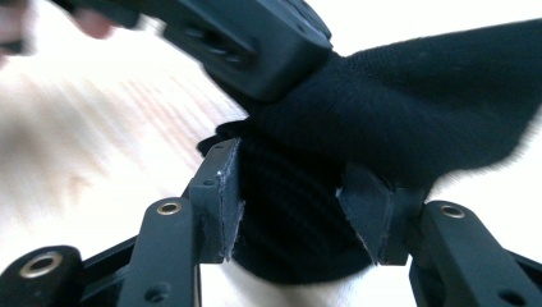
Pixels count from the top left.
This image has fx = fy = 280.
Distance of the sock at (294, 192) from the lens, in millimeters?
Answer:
around 92 mm
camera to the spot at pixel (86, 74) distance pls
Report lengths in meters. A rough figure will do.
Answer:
around 0.18 m
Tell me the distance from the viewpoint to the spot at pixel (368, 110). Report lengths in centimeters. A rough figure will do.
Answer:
around 6 cm
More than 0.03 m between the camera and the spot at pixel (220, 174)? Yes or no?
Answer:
yes
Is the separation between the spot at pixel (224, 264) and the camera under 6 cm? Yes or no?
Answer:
no
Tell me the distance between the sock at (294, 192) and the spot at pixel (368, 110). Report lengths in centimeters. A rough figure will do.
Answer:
around 4 cm
